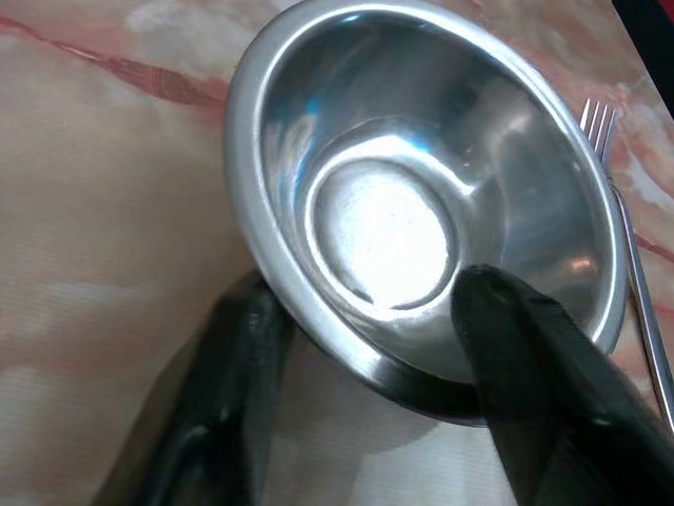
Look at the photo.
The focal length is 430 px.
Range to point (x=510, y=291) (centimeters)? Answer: 8.1 cm.
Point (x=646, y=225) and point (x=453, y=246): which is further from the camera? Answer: Point (x=646, y=225).
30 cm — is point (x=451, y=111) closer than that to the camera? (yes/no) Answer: Yes.
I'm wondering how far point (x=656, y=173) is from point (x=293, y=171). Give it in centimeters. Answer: 24.8 cm.
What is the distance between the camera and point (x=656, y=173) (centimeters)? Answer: 25.9 cm.
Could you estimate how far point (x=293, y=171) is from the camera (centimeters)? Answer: 12.5 cm.
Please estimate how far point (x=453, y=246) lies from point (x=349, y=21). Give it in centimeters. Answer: 7.9 cm.
